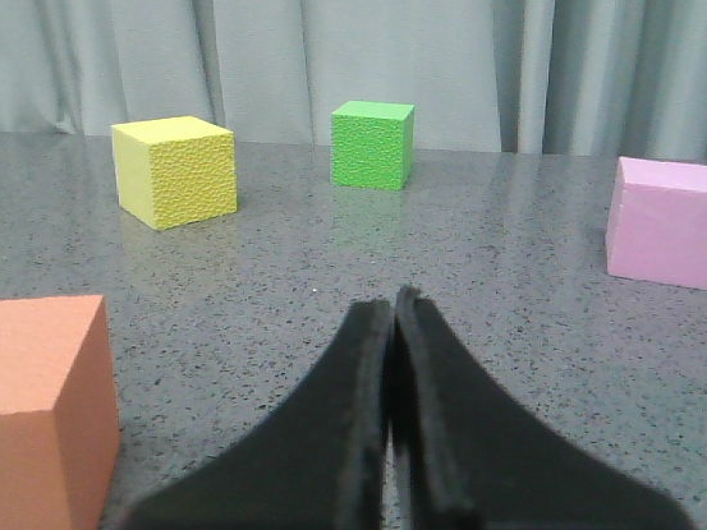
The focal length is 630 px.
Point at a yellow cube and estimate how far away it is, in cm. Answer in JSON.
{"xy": [175, 169], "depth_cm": 41.1}
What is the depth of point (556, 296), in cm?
34.9
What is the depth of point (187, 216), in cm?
42.6
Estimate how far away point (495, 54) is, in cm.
63.1
